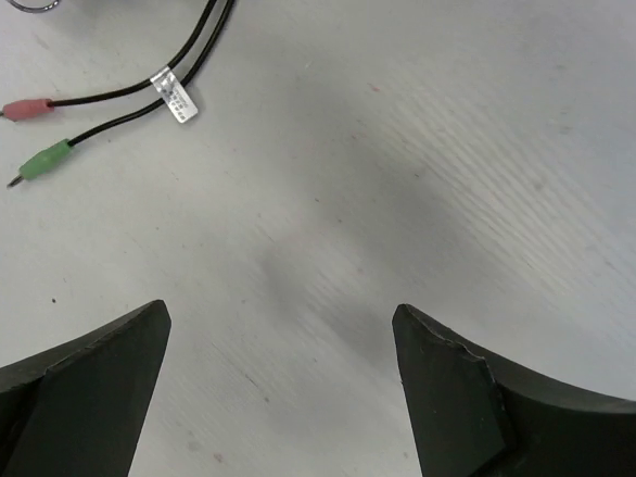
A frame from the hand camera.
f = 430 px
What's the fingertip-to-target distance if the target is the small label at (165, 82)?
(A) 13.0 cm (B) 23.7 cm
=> (A)
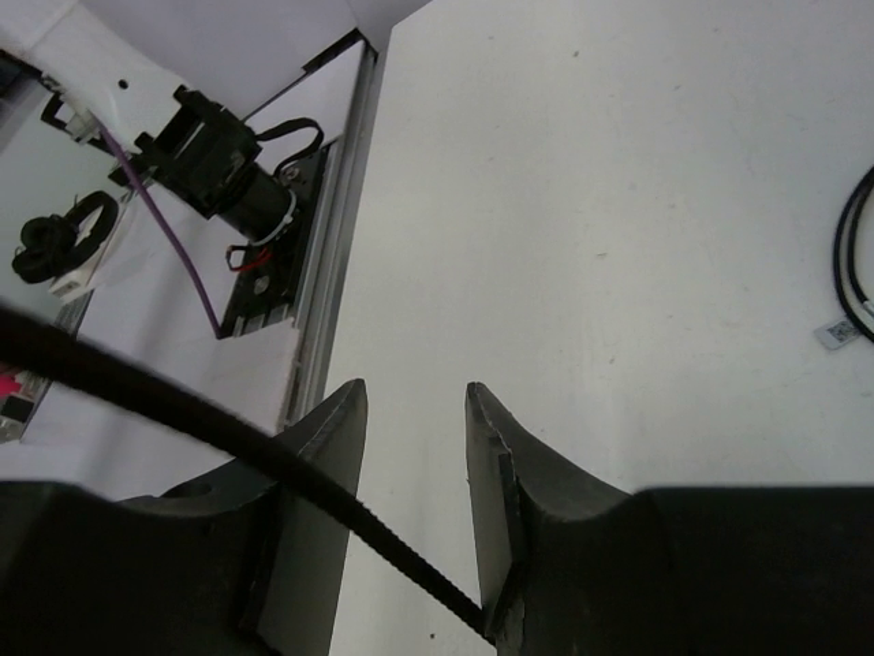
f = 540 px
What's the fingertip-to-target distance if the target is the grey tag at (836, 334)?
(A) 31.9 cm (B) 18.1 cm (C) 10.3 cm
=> (B)
